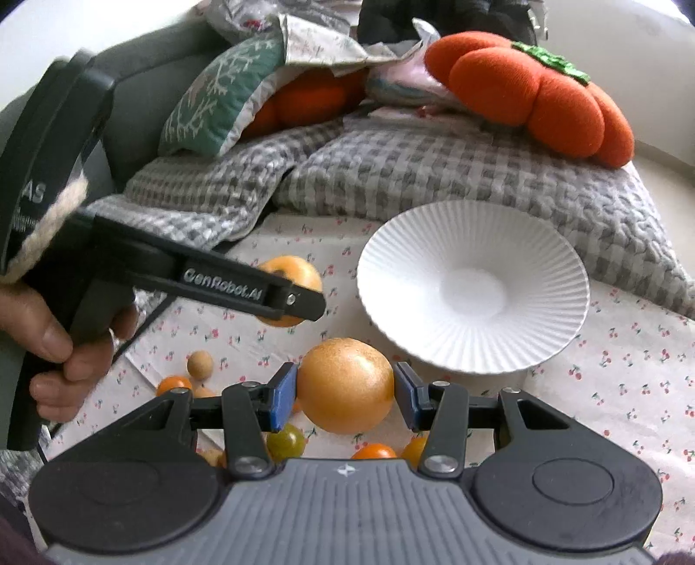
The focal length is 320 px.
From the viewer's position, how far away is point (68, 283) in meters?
0.100

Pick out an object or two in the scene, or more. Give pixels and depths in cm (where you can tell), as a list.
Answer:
- cherry-print cloth [630, 370]
- golden round fruit [345, 386]: 12.6 cm

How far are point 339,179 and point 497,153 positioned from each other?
0.706 ft

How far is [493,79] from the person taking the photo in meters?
0.309

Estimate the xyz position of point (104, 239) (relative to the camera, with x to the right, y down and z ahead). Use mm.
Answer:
(-80, -19, 85)

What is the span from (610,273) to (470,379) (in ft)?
0.687

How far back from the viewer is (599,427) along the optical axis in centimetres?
18.3

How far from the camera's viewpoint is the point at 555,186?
0.977 feet

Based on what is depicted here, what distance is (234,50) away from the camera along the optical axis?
0.472 m

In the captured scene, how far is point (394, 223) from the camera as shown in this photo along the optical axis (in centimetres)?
32.7

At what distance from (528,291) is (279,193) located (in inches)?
14.00

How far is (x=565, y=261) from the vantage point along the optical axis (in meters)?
0.252

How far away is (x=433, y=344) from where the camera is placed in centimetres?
23.1

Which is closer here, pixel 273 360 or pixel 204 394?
pixel 204 394

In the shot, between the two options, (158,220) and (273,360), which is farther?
(158,220)

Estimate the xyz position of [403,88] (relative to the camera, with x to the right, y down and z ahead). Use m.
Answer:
(0.107, -0.378, 0.499)

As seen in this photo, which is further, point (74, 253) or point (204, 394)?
point (204, 394)

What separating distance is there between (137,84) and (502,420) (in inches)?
39.61
